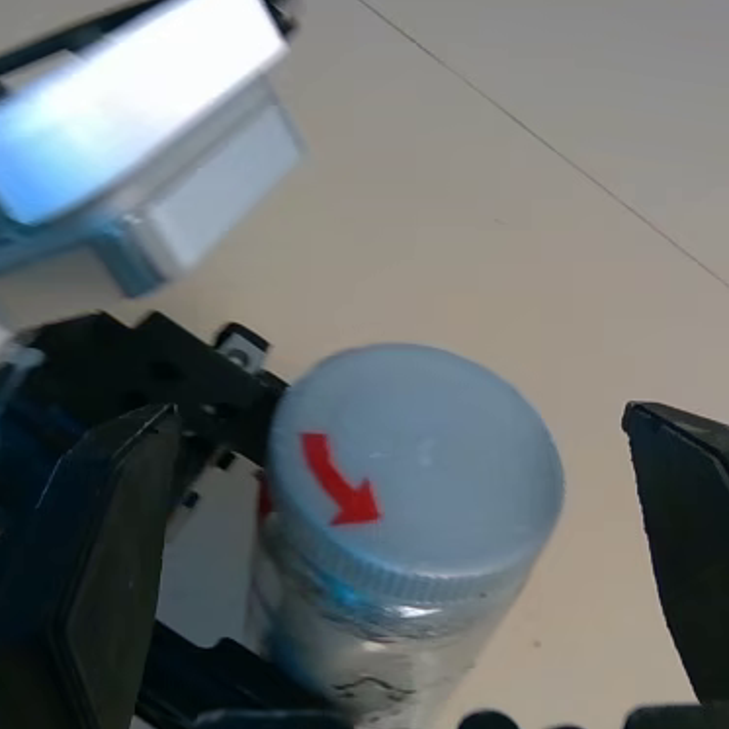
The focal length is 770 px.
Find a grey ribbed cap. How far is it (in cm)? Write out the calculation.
Location: (413, 466)
Edges: (268, 456), (561, 493)
Span in pixels = sqrt((561 - 268)**2 + (493 - 456)**2) = 295 px
Actual span ~ 5.1 cm
Distance from the camera = focal length * actual span / span in pixels = 770 * 5.1 / 295 = 13.3 cm
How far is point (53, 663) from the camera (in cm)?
8.0
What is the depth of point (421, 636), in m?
0.135
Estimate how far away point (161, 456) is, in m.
0.116
